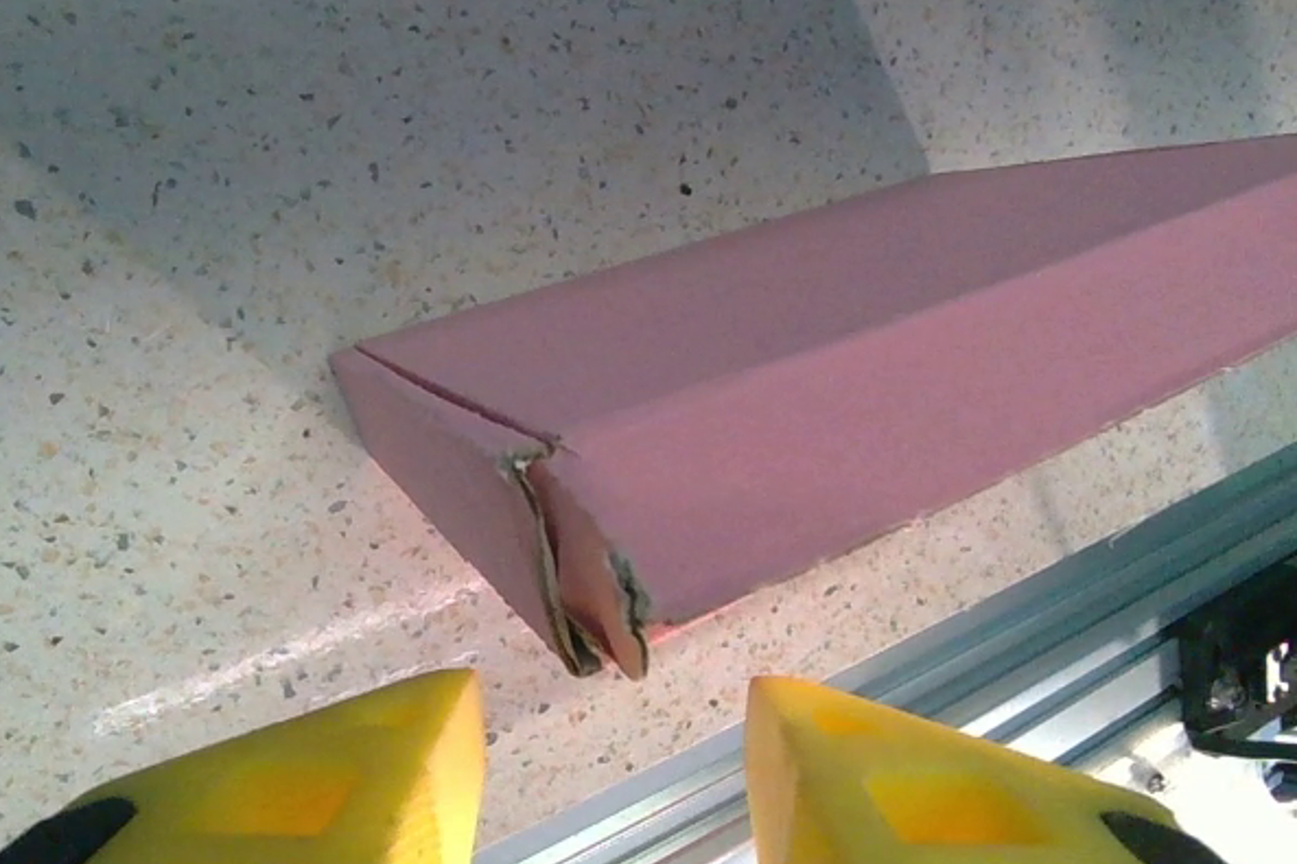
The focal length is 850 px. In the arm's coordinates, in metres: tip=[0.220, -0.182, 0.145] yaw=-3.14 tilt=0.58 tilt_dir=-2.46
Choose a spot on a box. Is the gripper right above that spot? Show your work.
Box: pixel (843, 386)
Going straight down, the gripper lands at: (370, 485)
Gap right in the picture: about 0.034 m
Gap up in the picture: about 0.035 m
Picture right, in the arm's axes = (cos(yaw), sin(yaw)) = (cos(-3.14), sin(-3.14)) = (-1.000, -0.002)
Picture up, in the arm's axes = (-sin(yaw), cos(yaw)) = (0.002, -1.000)
Move = gap right * picture right + gap up * picture up = 0.034 * (-1.000, -0.002) + 0.035 * (0.002, -1.000) = (-0.034, -0.035) m
Goal = tip + move = (0.220, -0.182) + (-0.034, -0.035) = (0.186, -0.217) m
Length of the move = sqrt((-0.034)^2 + (-0.035)^2) = 0.049 m
Lined up (within 0.02 m)? 0.049 >= 0.02, so no
